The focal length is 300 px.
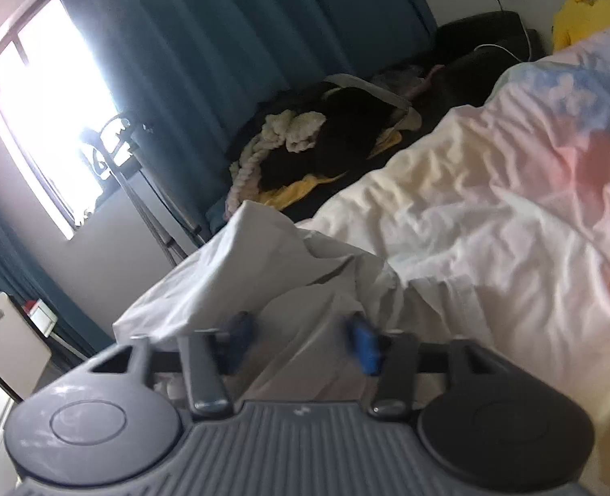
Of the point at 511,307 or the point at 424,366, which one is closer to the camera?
the point at 424,366

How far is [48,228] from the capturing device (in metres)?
1.209

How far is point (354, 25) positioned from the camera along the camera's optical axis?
117.0 centimetres

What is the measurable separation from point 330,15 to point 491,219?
139.3 cm

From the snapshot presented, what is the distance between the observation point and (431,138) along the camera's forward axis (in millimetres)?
373

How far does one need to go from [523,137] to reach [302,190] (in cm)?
72.3

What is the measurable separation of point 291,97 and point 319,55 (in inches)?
12.28

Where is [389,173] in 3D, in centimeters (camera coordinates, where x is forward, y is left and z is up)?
(36.9, -10.9, 9.5)

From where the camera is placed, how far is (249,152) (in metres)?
1.173

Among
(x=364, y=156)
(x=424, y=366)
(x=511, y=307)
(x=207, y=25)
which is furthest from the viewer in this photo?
(x=207, y=25)

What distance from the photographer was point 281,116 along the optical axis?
1029mm

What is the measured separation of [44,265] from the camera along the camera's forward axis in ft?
4.125

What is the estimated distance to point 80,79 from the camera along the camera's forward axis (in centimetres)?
103.9

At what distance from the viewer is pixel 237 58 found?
3.734 ft

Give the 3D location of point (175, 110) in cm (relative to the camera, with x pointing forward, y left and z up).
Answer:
(113.3, 56.5, 60.3)

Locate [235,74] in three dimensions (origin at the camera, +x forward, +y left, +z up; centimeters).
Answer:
(117.5, 30.9, 78.1)

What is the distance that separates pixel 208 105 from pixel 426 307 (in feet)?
4.281

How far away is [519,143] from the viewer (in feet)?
0.891

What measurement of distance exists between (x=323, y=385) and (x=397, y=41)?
5.497 feet

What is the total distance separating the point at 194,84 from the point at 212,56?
152 mm

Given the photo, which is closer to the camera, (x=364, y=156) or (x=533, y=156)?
(x=533, y=156)

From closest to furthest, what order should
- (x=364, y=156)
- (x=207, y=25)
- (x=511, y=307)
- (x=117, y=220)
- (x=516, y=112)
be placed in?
1. (x=511, y=307)
2. (x=516, y=112)
3. (x=364, y=156)
4. (x=207, y=25)
5. (x=117, y=220)

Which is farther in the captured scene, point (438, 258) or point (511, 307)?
point (438, 258)
